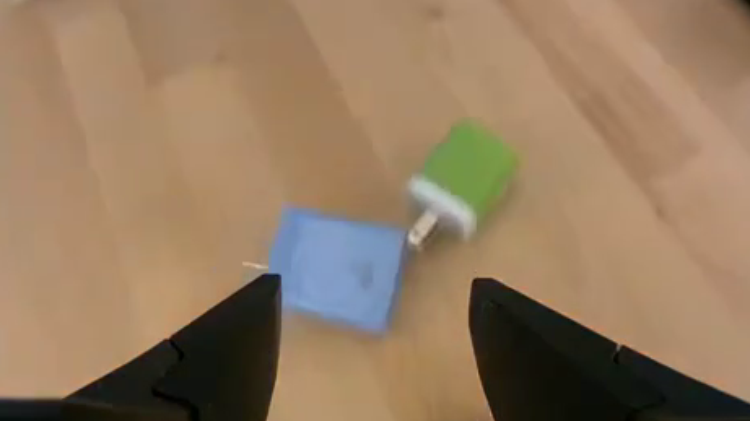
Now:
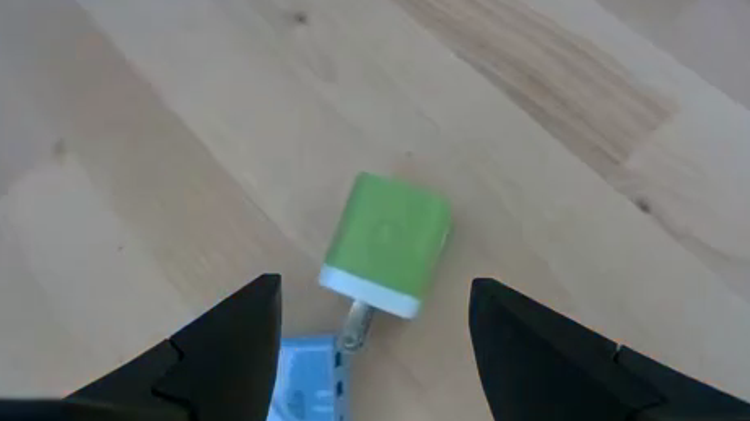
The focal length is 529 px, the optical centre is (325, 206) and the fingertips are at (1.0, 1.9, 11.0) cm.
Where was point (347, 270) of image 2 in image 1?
[431, 181]
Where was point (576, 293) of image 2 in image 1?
[593, 262]
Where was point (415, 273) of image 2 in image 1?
[480, 197]
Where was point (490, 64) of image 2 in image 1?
[571, 81]
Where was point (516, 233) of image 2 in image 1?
[558, 205]
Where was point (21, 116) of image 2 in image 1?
[198, 27]
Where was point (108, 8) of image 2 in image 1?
out of view
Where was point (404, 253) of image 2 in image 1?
[477, 180]
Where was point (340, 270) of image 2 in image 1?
[426, 180]
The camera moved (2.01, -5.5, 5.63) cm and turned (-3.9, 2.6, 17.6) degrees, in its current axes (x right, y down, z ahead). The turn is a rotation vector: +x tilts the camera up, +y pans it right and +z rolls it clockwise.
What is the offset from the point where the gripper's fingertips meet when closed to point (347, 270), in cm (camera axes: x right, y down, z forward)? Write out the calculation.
Same point in image 1: (431, 181)
Lens distortion: small
Without the rotation = (431, 181) rotated by (3.9, -2.6, -17.6) degrees = (389, 118)
Disparity in y = 118 - 270 = -152 px
Pixels from centre = 118 - 206 = -88 px
Depth = (focal length · move down - pixels from centre · move ahead) / disparity = (529 · (-5.5) - (-88) · 5.63) / (-152) = (-2909.5 - (-495.44)) / (-152) = -2414.06 / (-152) = 15.9 cm
Right of the camera = (x - centre x) · depth / focal length = (347 - 325) · 15.9 / 529 = 0.7 cm
Down from the camera = (y - centre y) · depth / focal length = (270 - 206) · 15.9 / 529 = 1.9 cm
Offset = (right, down, depth) - fingertips = (0.7, 1.9, 15.9) - (1.0, 1.9, 11.0) = (-0.3, 0.0, 4.9) cm
Between the fingers? no
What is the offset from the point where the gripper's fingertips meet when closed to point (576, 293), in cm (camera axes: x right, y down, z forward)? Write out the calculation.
Same point in image 1: (593, 262)
Lens distortion: small
Without the rotation = (593, 262) rotated by (3.9, -2.6, -17.6) degrees = (563, 147)
Disparity in y = 147 - 293 = -146 px
Pixels from centre = 147 - 206 = -59 px
Depth = (focal length · move down - pixels from centre · move ahead) / disparity = (529 · (-5.5) - (-59) · 5.63) / (-146) = (-2909.5 - (-332.17)) / (-146) = -2577.33 / (-146) = 17.7 cm
Right of the camera = (x - centre x) · depth / focal length = (576 - 325) · 17.7 / 529 = 8.4 cm
Down from the camera = (y - centre y) · depth / focal length = (293 - 206) · 17.7 / 529 = 2.9 cm
Offset = (right, down, depth) - fingertips = (8.4, 2.9, 17.7) - (1.0, 1.9, 11.0) = (7.4, 1.0, 6.7) cm
Between the fingers? no
